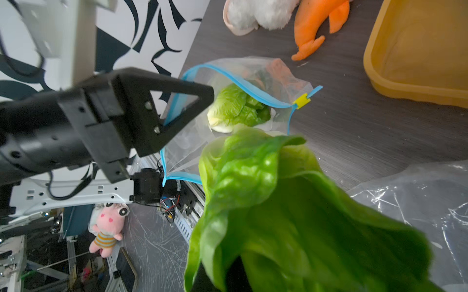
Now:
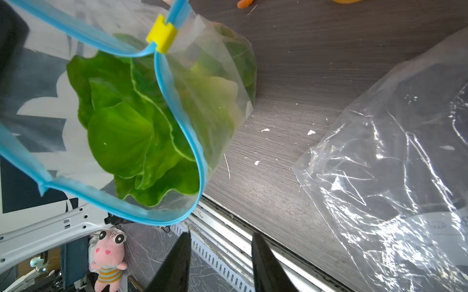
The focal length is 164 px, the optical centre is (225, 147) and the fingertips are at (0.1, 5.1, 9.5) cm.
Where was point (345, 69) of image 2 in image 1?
[369, 147]
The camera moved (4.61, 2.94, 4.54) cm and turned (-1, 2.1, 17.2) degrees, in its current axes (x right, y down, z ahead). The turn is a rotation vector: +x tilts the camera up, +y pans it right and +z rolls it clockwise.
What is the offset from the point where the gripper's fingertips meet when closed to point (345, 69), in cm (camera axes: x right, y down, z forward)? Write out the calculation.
Same point in image 1: (369, 147)
Lens distortion: small, but non-square pixels can throw off triangulation
Estimated depth ≈ 23.0 cm
Right of the camera ≈ 16.9 cm
Down from the camera ≈ -10.2 cm
Offset = (right, down, depth) − fingertips = (16.9, -10.2, 23.0) − (0.1, 5.1, 9.5) = (16.8, -15.3, 13.5) cm
Would the fingertips close on that exact spot? no
